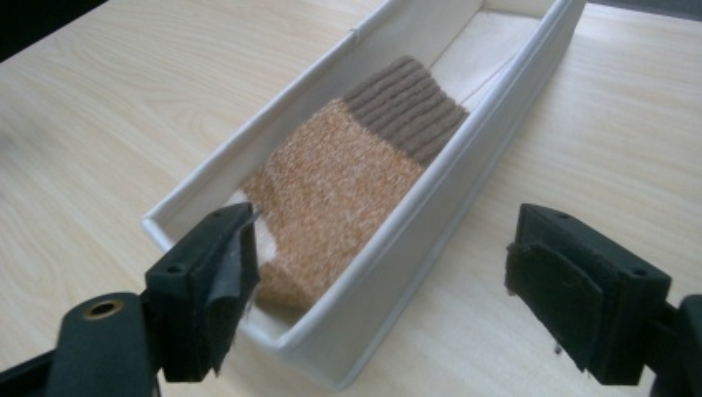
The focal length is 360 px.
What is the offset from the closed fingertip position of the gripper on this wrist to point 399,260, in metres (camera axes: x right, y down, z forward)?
(0.017, 0.026, 0.076)

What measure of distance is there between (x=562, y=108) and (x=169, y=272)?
0.336 m

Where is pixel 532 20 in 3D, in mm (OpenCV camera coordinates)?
(189, -185, 371)

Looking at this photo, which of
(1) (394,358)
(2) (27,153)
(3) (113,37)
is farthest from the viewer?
(3) (113,37)

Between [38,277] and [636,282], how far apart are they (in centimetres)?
39.7

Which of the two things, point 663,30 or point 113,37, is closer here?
point 663,30

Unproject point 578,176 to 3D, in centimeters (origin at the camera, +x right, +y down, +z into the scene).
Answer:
(17.2, -1.7, 27.0)

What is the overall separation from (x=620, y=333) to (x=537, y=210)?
0.104ft

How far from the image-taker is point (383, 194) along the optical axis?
0.205 metres

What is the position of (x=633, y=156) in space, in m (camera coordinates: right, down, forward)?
(0.215, -0.032, 0.272)

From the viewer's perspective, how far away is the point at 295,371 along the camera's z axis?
225 mm

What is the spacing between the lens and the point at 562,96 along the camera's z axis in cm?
31.5

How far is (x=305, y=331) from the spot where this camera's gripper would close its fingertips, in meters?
0.057

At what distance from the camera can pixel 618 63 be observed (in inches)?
12.82

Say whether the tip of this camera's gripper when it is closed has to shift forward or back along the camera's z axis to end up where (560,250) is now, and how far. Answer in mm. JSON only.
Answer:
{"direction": "back", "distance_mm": 33}

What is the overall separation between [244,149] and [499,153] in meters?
0.184

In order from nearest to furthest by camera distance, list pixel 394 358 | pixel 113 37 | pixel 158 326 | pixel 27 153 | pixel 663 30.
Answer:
1. pixel 158 326
2. pixel 394 358
3. pixel 663 30
4. pixel 27 153
5. pixel 113 37

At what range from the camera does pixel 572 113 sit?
30.3 centimetres

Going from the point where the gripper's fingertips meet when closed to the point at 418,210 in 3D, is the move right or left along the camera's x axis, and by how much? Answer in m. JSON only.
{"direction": "right", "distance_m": 0.024}

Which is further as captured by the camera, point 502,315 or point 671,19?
point 671,19

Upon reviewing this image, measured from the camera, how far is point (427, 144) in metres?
0.227

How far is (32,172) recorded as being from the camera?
37.9cm

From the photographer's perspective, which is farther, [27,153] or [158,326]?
[27,153]

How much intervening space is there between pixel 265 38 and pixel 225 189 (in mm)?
306

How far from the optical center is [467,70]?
346 mm

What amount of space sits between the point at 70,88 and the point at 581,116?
0.578 meters

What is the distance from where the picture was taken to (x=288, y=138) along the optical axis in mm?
229
